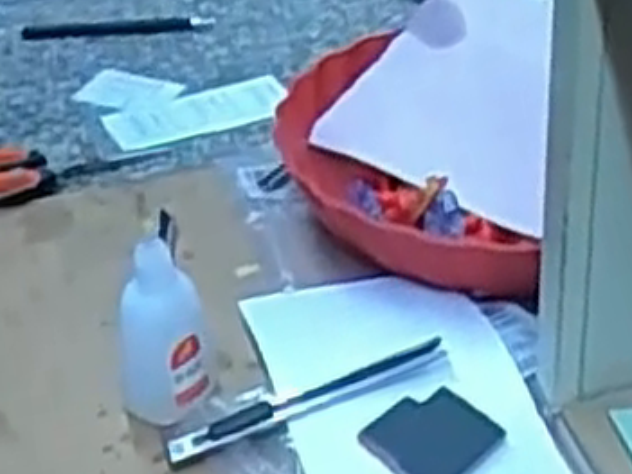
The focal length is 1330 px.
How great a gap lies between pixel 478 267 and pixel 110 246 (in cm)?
19.9

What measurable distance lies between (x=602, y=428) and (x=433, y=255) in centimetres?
11.9

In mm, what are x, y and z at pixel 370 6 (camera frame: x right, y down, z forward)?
(40, -171, 982)

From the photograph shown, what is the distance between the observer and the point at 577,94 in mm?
486

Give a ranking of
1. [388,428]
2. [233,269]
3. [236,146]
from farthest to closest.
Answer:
[236,146], [233,269], [388,428]

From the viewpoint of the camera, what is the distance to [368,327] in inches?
23.48

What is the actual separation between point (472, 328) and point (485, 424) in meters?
0.053

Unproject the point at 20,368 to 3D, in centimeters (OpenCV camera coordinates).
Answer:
(-13.5, 6.0, 61.3)

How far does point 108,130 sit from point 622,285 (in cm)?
38.6

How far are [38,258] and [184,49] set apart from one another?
0.280 metres

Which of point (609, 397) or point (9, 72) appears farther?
point (9, 72)

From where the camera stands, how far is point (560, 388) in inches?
22.06

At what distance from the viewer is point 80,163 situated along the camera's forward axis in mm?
786

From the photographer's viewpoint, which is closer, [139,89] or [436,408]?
[436,408]

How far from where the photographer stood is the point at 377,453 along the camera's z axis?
0.538 meters

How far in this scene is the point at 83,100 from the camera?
862 mm

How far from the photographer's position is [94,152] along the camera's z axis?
797mm

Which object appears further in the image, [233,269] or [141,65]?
[141,65]

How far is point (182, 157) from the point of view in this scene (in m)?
0.786

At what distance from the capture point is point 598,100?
0.489m

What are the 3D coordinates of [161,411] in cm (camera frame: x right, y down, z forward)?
(-6.6, 7.4, 57.0)

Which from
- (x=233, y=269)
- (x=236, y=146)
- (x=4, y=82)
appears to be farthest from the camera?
(x=4, y=82)

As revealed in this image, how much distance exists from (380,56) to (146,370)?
10.75 inches
